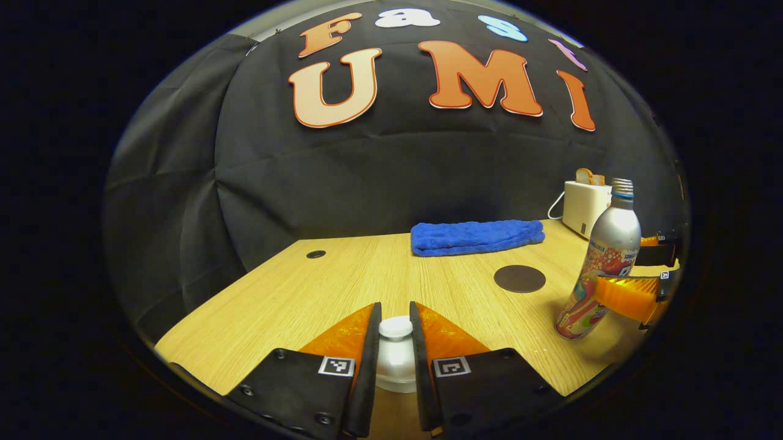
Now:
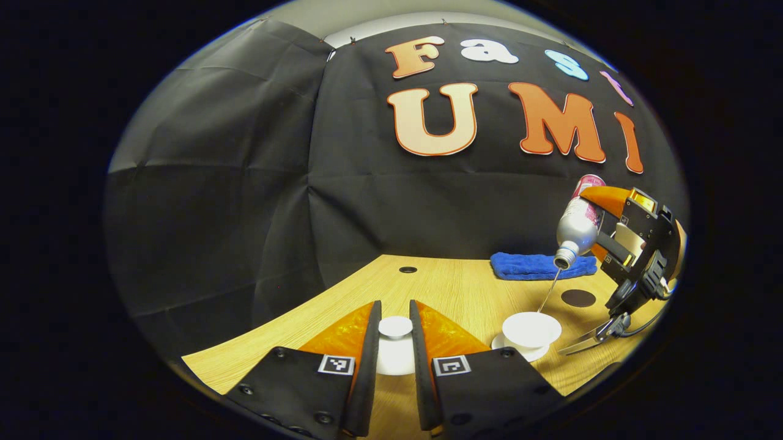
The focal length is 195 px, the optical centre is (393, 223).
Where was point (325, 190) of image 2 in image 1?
[231, 181]
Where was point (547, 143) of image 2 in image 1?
[463, 96]
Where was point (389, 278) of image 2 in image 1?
[293, 266]
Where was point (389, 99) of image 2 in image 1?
[290, 78]
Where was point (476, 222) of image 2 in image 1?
[387, 192]
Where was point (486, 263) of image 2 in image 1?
[406, 237]
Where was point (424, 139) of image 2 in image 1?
[322, 110]
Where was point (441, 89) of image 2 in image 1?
[342, 58]
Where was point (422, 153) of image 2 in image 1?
[320, 124]
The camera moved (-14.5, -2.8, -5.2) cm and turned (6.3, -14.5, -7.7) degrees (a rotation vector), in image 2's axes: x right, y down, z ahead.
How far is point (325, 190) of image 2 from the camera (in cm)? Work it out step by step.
In image 1: (231, 181)
Lens distortion: too large to triangulate
Estimated depth ~ 70.2 cm
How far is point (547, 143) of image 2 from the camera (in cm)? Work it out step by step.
In image 1: (463, 96)
Lens distortion: too large to triangulate
Estimated depth ~ 43.1 cm
